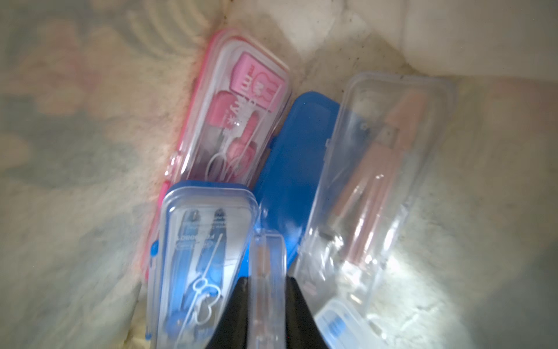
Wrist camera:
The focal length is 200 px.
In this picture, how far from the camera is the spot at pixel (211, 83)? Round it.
10 centimetres
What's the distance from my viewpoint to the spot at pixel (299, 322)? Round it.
7 centimetres
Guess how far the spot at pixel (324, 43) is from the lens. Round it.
11 centimetres
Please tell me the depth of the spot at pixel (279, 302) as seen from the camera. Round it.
8 centimetres
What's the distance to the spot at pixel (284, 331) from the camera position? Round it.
7 centimetres
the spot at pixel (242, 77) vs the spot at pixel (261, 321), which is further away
The spot at pixel (242, 77)
